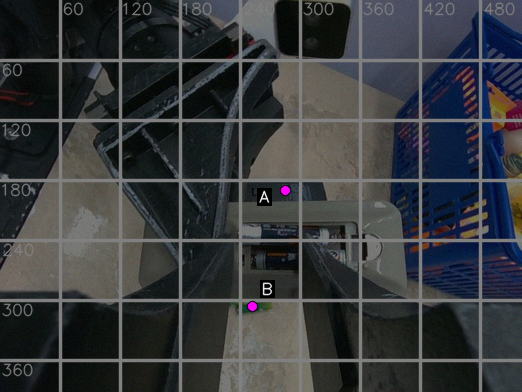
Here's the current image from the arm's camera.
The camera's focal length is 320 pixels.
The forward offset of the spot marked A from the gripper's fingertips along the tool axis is 21.8 cm.
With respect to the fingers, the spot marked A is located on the right.
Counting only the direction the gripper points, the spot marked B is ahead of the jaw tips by 6.7 cm.
